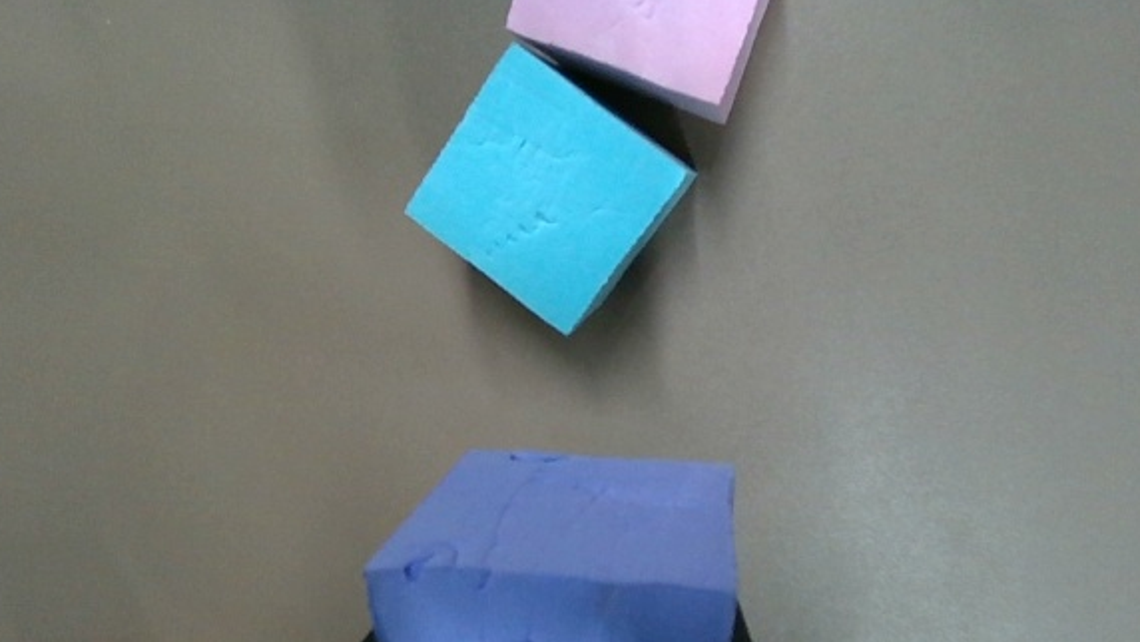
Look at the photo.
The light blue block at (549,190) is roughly 0.062m across.
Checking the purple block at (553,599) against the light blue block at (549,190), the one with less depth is the purple block.
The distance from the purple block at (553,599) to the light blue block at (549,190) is 0.131m.
